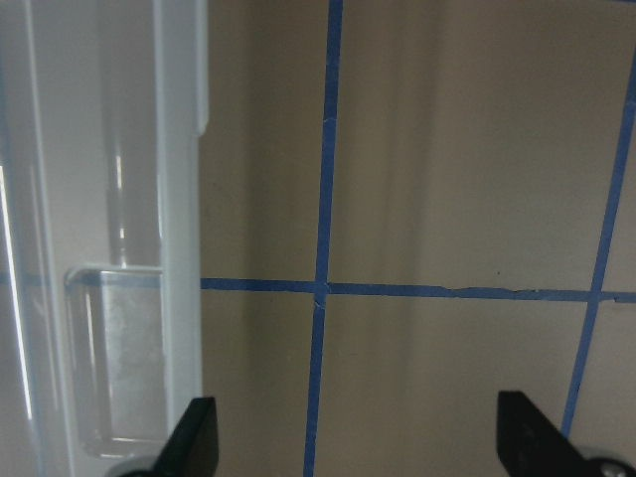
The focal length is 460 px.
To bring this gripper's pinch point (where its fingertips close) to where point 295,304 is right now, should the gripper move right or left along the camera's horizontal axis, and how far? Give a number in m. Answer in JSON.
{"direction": "left", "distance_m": 0.032}

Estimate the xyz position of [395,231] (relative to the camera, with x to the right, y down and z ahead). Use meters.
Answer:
(0.060, -0.006, 0.368)

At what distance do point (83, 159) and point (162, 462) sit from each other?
11.55 inches

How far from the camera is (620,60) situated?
1.122 ft

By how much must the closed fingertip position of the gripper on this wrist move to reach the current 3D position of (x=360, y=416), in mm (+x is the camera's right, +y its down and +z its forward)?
(24, 101, 250)

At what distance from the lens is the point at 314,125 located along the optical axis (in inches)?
13.57

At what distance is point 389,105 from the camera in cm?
34.3

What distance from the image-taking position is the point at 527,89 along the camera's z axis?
1.131 ft

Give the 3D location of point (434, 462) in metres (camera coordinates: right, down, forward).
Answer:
(0.106, 0.207, 0.426)

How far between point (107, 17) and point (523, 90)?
0.996 feet

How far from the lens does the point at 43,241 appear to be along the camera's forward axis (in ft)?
1.173

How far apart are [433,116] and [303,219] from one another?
0.411ft

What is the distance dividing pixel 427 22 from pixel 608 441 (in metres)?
0.406

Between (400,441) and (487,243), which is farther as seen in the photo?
(400,441)

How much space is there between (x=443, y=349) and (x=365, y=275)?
9.7cm

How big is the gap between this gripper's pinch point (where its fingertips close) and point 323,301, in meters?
0.221

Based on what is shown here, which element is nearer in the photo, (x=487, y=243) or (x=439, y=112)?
(x=439, y=112)

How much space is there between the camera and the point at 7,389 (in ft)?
1.272

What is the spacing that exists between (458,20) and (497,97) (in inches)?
2.47

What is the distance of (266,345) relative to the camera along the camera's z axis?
0.388m

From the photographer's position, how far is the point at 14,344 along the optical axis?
0.378 m

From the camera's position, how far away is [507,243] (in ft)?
1.230

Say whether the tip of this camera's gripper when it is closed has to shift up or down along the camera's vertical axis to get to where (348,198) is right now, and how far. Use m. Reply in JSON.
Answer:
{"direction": "up", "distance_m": 0.089}

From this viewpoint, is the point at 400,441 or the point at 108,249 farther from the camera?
the point at 400,441

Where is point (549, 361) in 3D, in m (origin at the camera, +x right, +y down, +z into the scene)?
(0.200, 0.107, 0.404)
